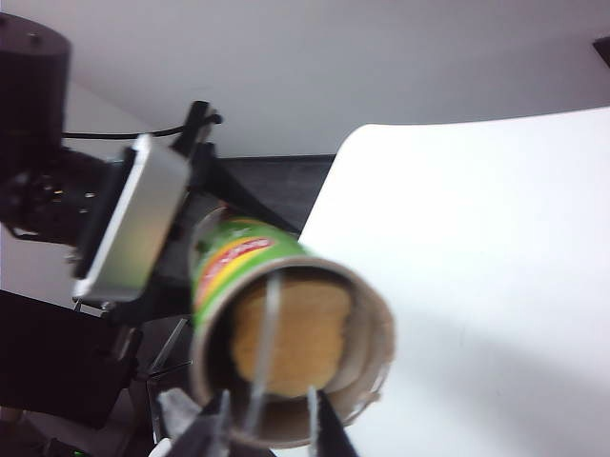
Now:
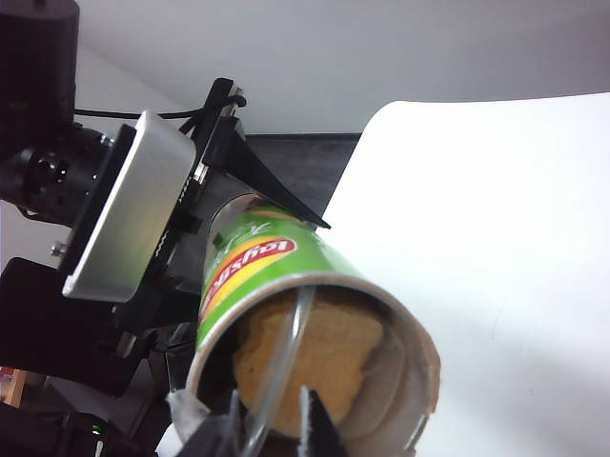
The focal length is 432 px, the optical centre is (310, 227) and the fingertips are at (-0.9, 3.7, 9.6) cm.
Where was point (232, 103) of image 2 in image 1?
[208, 123]
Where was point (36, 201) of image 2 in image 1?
[31, 220]
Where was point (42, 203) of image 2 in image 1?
[36, 222]
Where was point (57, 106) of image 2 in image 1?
[49, 132]
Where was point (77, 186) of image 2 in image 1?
[71, 204]
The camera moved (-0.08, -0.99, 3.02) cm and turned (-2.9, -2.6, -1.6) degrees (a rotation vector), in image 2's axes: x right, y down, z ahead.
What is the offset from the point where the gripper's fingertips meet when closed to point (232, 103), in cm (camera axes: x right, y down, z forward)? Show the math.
In image 1: (208, 123)
Lens distortion: small
Corrected for the turn = (208, 123) rotated by (2.9, 2.6, 1.6) degrees = (230, 98)
Parallax in y = 98 − 103 = -5 px, too small to triangulate
Depth ≈ 25.2 cm
Right of the camera = (x − centre x) × depth ÷ focal length = (232 − 310) × 25.2 ÷ 432 = -4.5 cm
Down from the camera = (y − centre y) × depth ÷ focal length = (103 − 227) × 25.2 ÷ 432 = -7.2 cm
Offset = (right, down, depth) − fingertips = (-4.5, -7.2, 25.2) − (-0.9, 3.7, 9.6) = (-3.6, -10.9, 15.6) cm
Between the fingers? no
